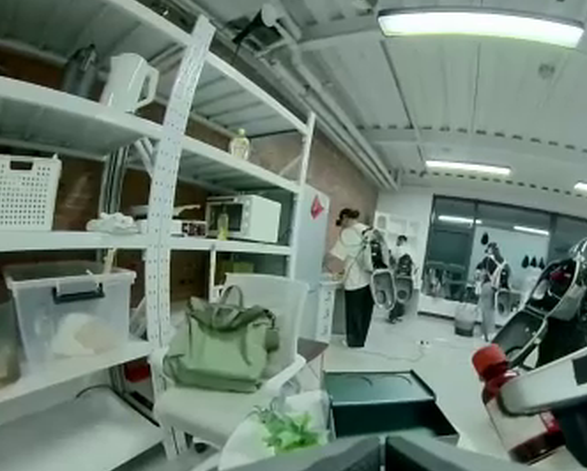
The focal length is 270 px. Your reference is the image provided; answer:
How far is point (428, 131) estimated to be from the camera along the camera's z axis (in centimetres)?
326.4

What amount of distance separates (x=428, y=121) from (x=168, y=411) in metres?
3.720

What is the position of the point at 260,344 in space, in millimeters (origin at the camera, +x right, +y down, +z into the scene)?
(-155, 449, 1095)

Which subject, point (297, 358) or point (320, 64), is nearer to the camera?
point (297, 358)

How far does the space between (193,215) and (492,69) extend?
2.687m

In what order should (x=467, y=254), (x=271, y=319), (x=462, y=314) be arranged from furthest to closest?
(x=467, y=254), (x=462, y=314), (x=271, y=319)

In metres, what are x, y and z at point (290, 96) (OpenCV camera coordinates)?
(-0.076, -1.350, 2.649)

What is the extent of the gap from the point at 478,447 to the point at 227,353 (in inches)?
58.99

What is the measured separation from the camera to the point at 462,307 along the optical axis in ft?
11.019

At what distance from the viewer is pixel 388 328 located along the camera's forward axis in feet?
11.064

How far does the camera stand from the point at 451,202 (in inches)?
161.83

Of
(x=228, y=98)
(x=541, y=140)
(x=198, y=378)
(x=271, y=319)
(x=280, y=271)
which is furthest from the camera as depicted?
(x=541, y=140)

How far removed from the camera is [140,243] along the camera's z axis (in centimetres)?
102.8

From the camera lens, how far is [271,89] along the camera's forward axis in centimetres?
256.2

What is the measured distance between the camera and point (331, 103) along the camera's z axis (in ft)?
8.628

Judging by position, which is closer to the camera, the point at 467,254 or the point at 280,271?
the point at 280,271

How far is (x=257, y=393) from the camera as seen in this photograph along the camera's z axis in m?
0.953

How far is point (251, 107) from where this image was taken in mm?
1698

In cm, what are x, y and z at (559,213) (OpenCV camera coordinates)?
(435.8, -69.9, 316.3)

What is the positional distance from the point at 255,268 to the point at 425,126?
2854 mm

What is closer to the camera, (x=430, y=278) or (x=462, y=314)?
(x=462, y=314)

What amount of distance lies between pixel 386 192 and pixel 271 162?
8.958 feet

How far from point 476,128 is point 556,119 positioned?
0.976m
